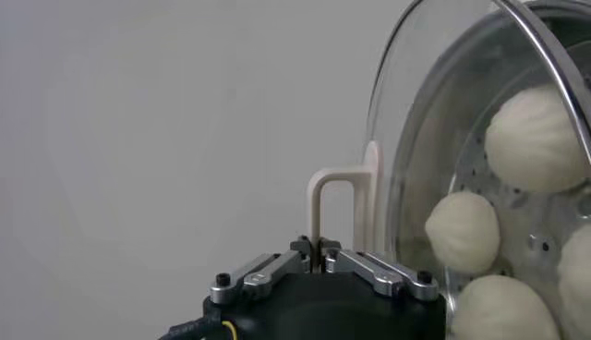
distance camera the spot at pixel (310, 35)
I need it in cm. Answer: Its depth is about 52.2 cm.
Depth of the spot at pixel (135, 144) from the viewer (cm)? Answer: It's roughly 52.2 cm from the lens.
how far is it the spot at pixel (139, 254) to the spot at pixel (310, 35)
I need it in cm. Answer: Around 47.7 cm.
